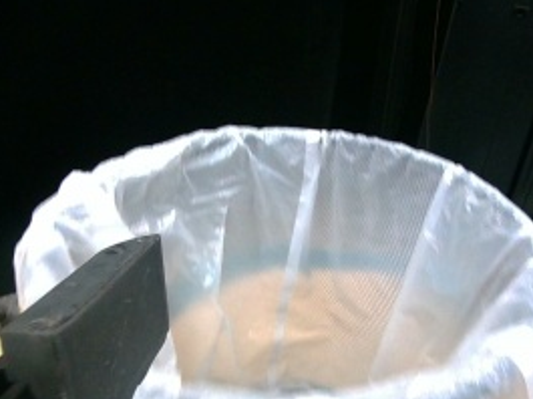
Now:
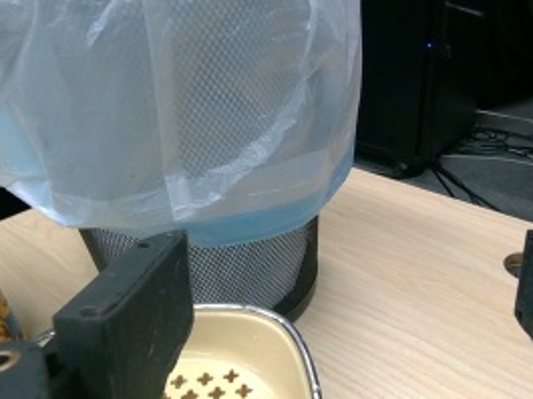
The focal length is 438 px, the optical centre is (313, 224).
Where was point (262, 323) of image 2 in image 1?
out of view
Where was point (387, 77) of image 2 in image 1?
[484, 138]
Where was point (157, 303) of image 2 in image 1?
on the gripper
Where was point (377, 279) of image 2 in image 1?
out of view
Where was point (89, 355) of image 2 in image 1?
on the gripper
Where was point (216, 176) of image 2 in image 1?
out of view
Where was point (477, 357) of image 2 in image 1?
out of view
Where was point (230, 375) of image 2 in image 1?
out of view
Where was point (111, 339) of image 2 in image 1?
on the gripper
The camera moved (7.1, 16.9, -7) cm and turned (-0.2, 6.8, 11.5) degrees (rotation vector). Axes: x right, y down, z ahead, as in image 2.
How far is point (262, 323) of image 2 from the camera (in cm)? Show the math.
Match in image 1: out of view, so can't triangulate
Depth ≈ 20.7 cm
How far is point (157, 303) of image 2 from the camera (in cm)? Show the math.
Match in image 1: it moves with the camera, so can't triangulate
Depth ≈ 8.1 cm
